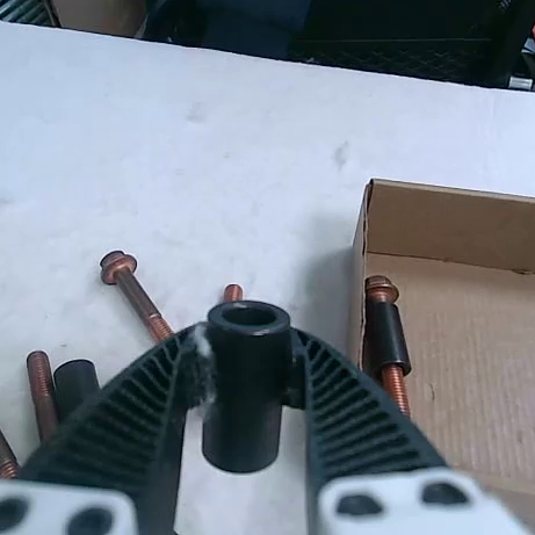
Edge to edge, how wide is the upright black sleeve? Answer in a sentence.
The upright black sleeve has a width of 1.7cm.
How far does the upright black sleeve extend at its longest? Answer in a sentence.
Measured end to end, the upright black sleeve is approximately 4.1cm.
